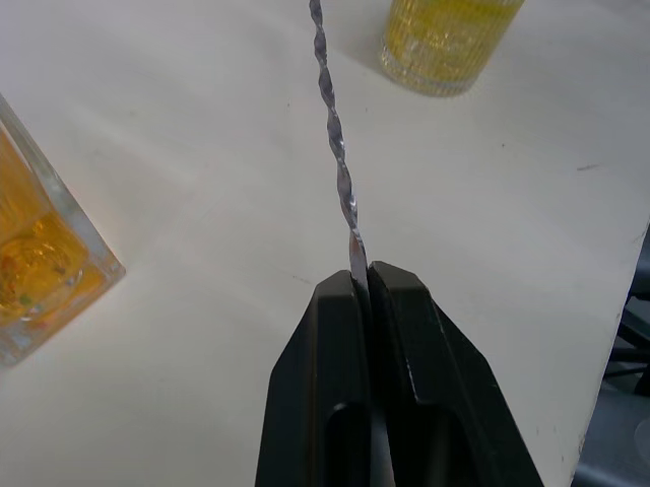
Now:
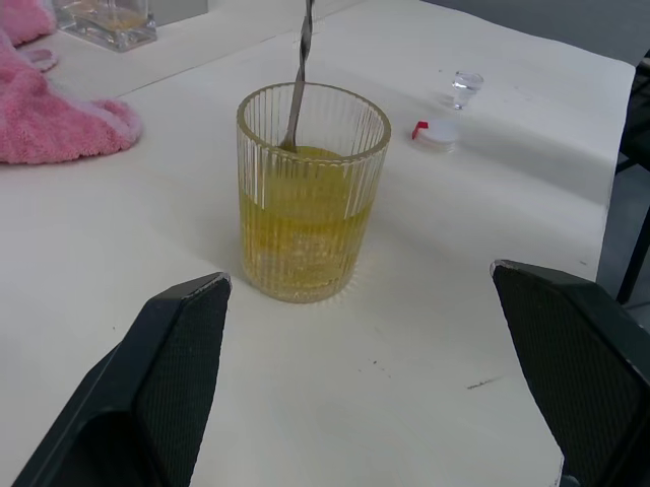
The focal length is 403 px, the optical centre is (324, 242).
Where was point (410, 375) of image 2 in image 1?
[530, 158]
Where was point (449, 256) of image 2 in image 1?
[555, 70]
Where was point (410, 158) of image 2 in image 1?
out of view
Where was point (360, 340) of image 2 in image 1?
[486, 130]
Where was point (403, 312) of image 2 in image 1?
[520, 112]
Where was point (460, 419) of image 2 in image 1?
[572, 190]
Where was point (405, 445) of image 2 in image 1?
[532, 203]
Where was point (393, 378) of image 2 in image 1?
[517, 159]
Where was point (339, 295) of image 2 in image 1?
[464, 94]
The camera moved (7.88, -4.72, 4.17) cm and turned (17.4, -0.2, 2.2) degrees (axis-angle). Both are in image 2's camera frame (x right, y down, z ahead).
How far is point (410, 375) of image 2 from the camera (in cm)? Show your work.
Same point in image 1: (530, 158)
Lens distortion: small
With the camera's turn undone = (530, 158) rotated by (-17.4, 0.2, -2.2) degrees = (527, 274)
Disparity in x = 527 - 410 = 117 px
Pixels from centre = 527 - 324 = 203 px
Depth = (focal length * move right - pixels from centre * move ahead) / disparity = (403 * 7.88 - 203 * 4.17) / 117 = (3175.64 - 846.51) / 117 = 2329.13 / 117 = 19.9 cm
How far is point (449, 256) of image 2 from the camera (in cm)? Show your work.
Same point in image 1: (555, 70)
Lens distortion: small
With the camera's turn undone = (555, 70) rotated by (-17.4, 0.2, -2.2) degrees = (535, 194)
Disparity in x = 535 - 449 = 86 px
Pixels from centre = 535 - 324 = 211 px
Depth = (focal length * move right - pixels from centre * move ahead) / disparity = (403 * 7.88 - 211 * 4.17) / 86 = (3175.64 - 879.87) / 86 = 2295.77 / 86 = 26.7 cm
